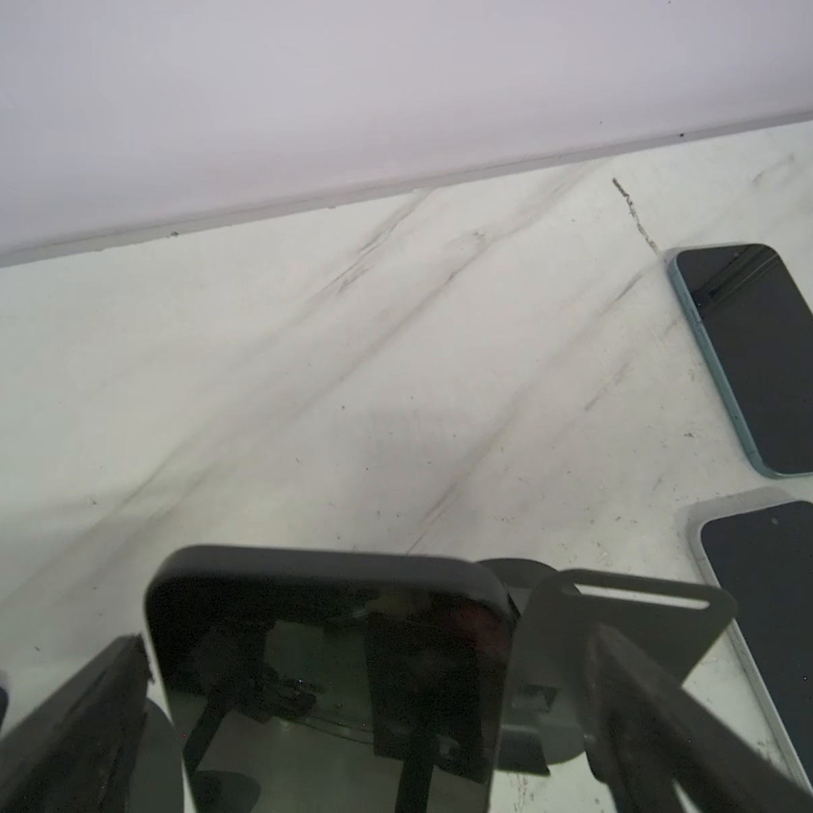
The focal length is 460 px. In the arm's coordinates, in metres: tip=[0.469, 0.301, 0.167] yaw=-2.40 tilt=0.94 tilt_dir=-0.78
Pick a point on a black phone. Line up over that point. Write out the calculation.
Black phone: at (333, 662)
Spot straight below the gripper: (362, 657)
Error right in the image ≈ -0.006 m
Error up in the image ≈ 0.000 m
Image right, in the arm's axes = (cos(yaw), sin(yaw)) = (cos(-2.40), sin(-2.40)) = (-0.737, -0.675)
Image up, in the arm's axes = (-sin(yaw), cos(yaw)) = (0.675, -0.737)
Move = error right × image right + error up × image up = -0.006 × (-0.737, -0.675) + 0.000 × (0.675, -0.737) = (0.004, 0.004) m
Target = tip + move = (0.469, 0.301) + (0.004, 0.004) = (0.473, 0.305) m
Length of the move = √(0.004² + 0.004²) = 0.006 m
Lined up already (within 0.02 m)? 0.006 < 0.02, so yes
